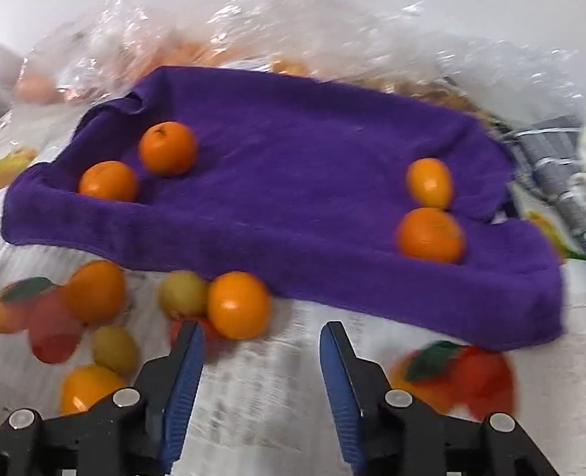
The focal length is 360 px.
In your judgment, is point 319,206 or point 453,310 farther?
point 319,206

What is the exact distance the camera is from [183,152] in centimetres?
23.6

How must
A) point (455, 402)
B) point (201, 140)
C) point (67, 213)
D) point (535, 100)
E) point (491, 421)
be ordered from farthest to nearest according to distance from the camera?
1. point (535, 100)
2. point (201, 140)
3. point (67, 213)
4. point (455, 402)
5. point (491, 421)

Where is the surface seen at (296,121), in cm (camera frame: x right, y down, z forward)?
(0.4, -10.8, 31.7)

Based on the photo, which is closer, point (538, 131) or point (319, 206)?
point (319, 206)

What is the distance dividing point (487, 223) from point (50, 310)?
300 millimetres

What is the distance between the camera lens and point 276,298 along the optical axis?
0.19m

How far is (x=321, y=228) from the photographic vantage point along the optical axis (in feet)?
0.74

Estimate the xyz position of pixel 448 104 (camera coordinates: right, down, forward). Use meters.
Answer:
(0.166, -0.139, 0.334)

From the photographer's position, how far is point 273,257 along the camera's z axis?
0.18 metres

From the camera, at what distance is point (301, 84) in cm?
31.3

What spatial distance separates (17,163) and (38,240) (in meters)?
0.13

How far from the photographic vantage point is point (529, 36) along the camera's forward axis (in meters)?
0.33

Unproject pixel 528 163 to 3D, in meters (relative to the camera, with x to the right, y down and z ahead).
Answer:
(0.239, -0.074, 0.297)

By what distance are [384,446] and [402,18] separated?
0.39 meters

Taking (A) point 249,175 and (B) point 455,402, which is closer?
(B) point 455,402

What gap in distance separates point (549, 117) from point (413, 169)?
0.25 metres

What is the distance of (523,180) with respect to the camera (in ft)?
1.00

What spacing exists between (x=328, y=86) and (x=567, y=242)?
0.874 ft

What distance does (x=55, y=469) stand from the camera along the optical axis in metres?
0.06

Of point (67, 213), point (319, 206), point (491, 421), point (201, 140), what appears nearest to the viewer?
point (491, 421)

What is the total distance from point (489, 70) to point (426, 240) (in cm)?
21.6

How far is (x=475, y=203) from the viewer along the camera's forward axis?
245mm
